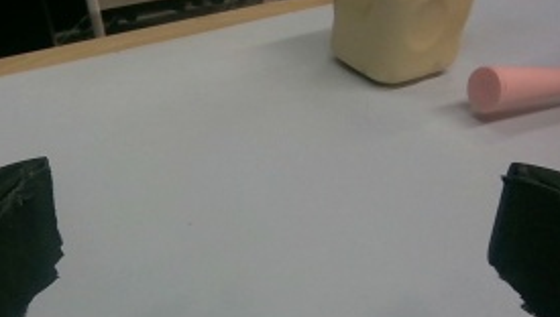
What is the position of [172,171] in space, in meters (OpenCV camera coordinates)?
(-0.067, 0.008, 0.267)

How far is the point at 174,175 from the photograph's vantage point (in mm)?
264

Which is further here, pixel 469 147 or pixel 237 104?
pixel 237 104

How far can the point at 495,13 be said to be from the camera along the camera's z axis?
0.49m

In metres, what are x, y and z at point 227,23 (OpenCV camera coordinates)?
(-0.064, -0.160, 0.521)

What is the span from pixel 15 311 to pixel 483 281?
199 millimetres

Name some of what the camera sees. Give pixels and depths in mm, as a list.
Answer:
- brush handle (554, 78): 321 mm

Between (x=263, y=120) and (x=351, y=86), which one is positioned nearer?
(x=263, y=120)

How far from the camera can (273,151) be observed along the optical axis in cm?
28.6

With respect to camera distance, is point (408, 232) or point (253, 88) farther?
point (253, 88)

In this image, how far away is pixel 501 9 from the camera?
0.50 meters

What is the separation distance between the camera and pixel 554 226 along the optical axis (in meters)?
0.08

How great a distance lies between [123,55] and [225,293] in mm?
283

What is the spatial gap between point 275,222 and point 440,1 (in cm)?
20.2

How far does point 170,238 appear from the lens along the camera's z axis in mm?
224

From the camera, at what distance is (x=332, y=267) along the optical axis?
0.702 ft

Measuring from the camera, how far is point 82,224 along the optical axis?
0.23 meters

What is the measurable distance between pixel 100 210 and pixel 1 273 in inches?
7.14
